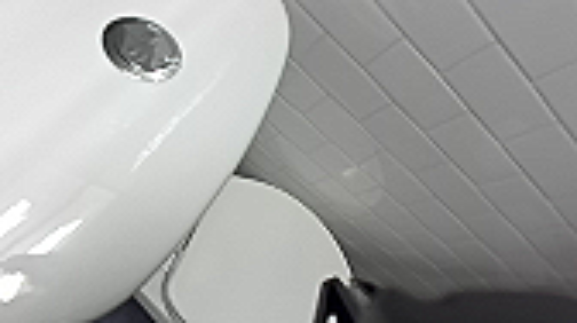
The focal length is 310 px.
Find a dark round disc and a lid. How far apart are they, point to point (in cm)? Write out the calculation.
Dark round disc: at (142, 49), depth ≈ 25.1 cm
Lid: at (259, 259), depth ≈ 65.3 cm
Difference in the image plane ≈ 29.4 cm
Depth difference = 65.3 - 25.1 = 40.2 cm
Total distance = √(difference in the image plane² + depth difference²) = √(29.4² + 40.2²) = 49.8 cm
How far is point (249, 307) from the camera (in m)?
0.61
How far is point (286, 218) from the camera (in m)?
0.73
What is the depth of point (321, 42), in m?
0.46
